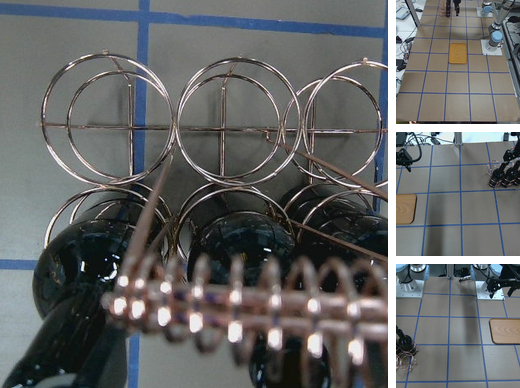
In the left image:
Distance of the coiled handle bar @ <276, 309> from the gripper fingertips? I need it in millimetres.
The coiled handle bar @ <276, 309> is 37 millimetres away.
